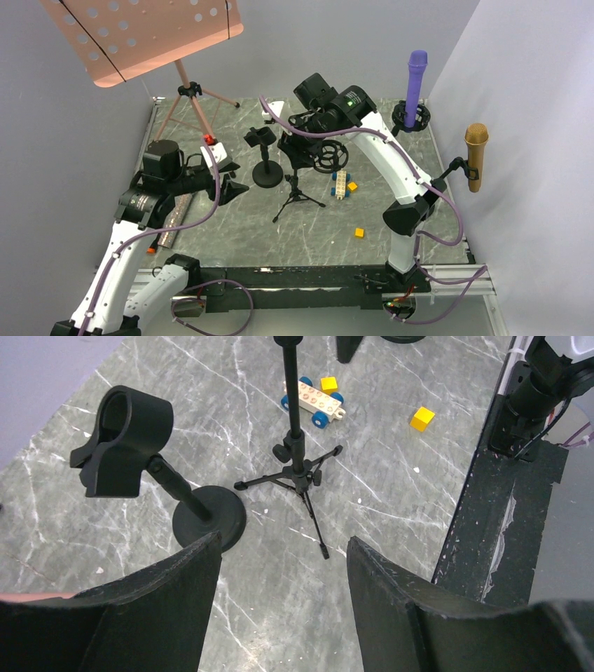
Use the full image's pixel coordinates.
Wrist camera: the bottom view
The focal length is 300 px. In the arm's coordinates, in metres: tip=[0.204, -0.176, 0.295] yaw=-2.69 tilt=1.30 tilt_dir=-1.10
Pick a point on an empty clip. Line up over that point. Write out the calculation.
Empty clip: at (129, 434)
Where the gripper would land: (303, 602)
Error right in the image ~ -0.124 m
Error up in the image ~ 0.096 m
Image right, in the arm's axes = (cos(yaw), sin(yaw)) = (cos(-2.69), sin(-2.69)) = (-0.900, -0.436)
Image up, in the arm's axes = (-sin(yaw), cos(yaw)) = (0.436, -0.900)
Move = error right * image right + error up * image up = -0.124 * (-0.900, -0.436) + 0.096 * (0.436, -0.900) = (0.153, -0.032) m
Target = tip + move = (0.204, -0.176) + (0.153, -0.032) = (0.357, -0.208) m
Distance to move = sqrt(0.153**2 + (-0.032)**2) = 0.156 m
Already lined up (within 0.02 m)? 0.156 >= 0.02, so no
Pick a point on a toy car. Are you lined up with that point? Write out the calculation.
Toy car: at (312, 403)
Where the gripper would land: (303, 602)
Error right in the image ~ 0.014 m
Error up in the image ~ 0.310 m
Image right, in the arm's axes = (cos(yaw), sin(yaw)) = (cos(-2.69), sin(-2.69)) = (-0.900, -0.436)
Image up, in the arm's axes = (-sin(yaw), cos(yaw)) = (0.436, -0.900)
Move = error right * image right + error up * image up = 0.014 * (-0.900, -0.436) + 0.310 * (0.436, -0.900) = (0.123, -0.285) m
Target = tip + move = (0.204, -0.176) + (0.123, -0.285) = (0.327, -0.461) m
Distance to move = sqrt(0.123**2 + (-0.285)**2) = 0.310 m
Lined up (within 0.02 m)? 0.310 >= 0.02, so no
